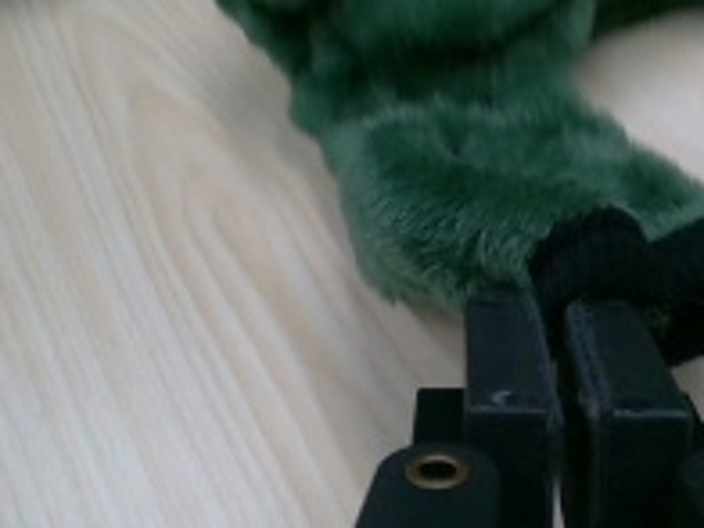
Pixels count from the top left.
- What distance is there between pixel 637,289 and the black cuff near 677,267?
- approx. 9 mm
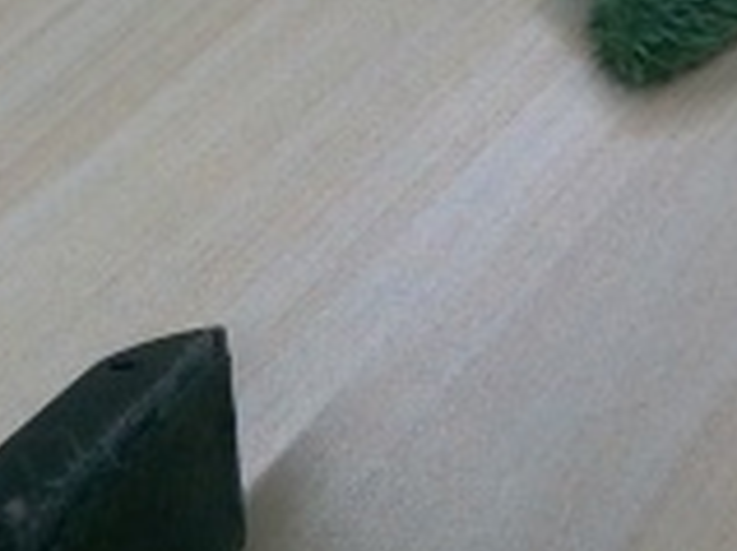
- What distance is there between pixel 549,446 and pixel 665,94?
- approx. 51 mm
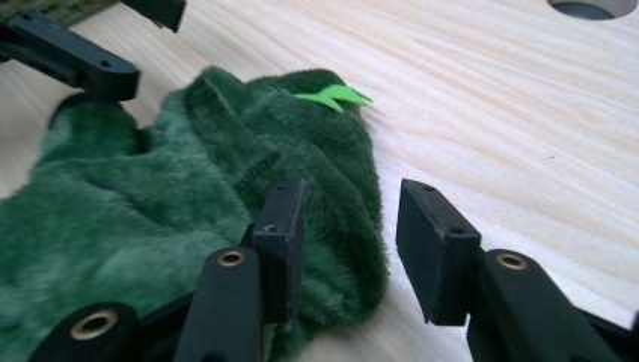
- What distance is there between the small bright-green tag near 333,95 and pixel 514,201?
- approx. 93 mm
